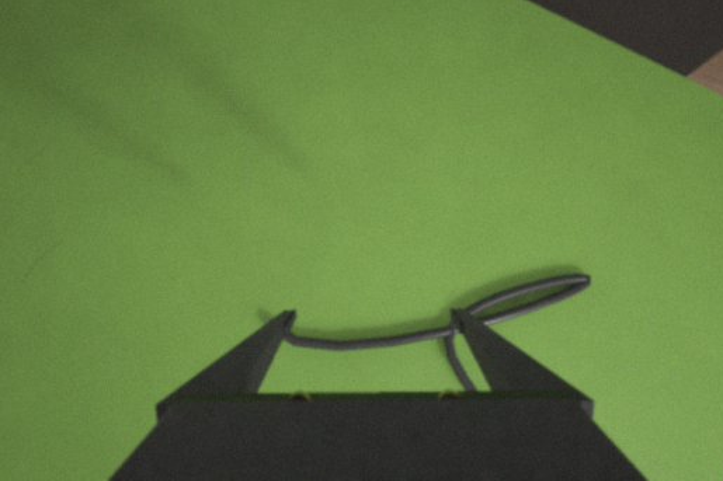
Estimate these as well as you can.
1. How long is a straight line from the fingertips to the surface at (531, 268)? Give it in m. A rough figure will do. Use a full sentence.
The distance separating the surface at (531, 268) from the fingertips is 0.13 m.
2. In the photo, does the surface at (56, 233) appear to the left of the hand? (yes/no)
Yes
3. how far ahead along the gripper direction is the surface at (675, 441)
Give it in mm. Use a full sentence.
Along the gripper's pointing direction, the surface at (675, 441) lies ahead of the fingertips by 40 mm.
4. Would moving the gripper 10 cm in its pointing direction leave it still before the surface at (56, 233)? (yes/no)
No
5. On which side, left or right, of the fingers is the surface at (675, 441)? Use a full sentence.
Horizontally, the surface at (675, 441) is offset from the gripper to the right.
